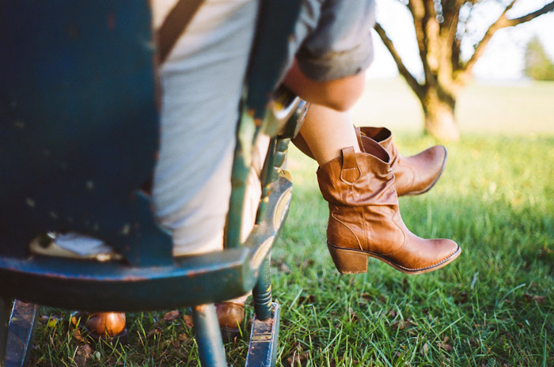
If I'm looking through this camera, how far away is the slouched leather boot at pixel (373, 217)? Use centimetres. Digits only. 103.8
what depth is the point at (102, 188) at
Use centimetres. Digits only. 62.0
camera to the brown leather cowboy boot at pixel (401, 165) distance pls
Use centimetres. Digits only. 121.5
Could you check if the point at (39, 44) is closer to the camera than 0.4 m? no
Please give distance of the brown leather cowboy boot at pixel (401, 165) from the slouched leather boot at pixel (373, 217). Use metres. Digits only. 0.220
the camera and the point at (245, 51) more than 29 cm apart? yes
